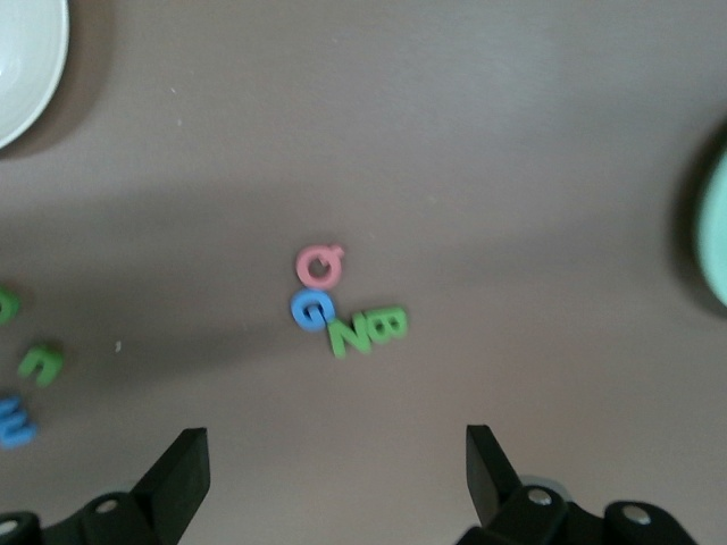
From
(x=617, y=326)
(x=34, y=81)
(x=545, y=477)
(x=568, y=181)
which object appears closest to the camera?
(x=34, y=81)

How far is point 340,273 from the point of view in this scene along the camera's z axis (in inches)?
13.45

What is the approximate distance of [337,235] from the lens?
1.093 ft

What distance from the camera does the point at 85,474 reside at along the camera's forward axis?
37.1 cm

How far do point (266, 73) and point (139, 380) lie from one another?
256mm

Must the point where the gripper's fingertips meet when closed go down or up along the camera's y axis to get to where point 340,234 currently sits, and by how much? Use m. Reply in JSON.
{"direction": "up", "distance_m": 0.090}

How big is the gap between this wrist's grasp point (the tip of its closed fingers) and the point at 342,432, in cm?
23.2

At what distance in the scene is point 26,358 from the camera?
1.073 ft

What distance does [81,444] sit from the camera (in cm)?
36.3

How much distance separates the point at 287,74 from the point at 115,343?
24.1 cm

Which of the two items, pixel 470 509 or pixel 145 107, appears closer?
pixel 145 107

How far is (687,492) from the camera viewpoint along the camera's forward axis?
43.8cm

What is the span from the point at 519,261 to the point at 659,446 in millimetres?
247

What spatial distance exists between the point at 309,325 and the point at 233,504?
19.1 cm

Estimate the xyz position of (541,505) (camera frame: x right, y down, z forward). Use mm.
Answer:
(40, 53, 99)

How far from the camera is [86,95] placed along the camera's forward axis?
0.953ft

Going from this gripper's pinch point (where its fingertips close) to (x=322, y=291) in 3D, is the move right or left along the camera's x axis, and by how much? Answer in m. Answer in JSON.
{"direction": "left", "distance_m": 0.024}

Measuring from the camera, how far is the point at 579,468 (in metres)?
0.418

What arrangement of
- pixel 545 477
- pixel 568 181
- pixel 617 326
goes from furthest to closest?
pixel 545 477 > pixel 617 326 > pixel 568 181

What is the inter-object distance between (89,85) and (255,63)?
110 mm

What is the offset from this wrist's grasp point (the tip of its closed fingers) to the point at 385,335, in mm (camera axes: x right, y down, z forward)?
(26, -11, 188)

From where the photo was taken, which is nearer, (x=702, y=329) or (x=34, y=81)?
(x=34, y=81)

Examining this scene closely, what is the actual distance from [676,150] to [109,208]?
427mm

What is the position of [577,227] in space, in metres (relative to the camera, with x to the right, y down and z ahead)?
(0.168, -0.037, 0.348)

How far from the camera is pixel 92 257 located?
32.0 cm

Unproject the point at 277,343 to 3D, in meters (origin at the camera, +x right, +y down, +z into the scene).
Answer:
(-0.071, 0.056, 0.353)

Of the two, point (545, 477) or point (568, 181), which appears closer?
point (568, 181)
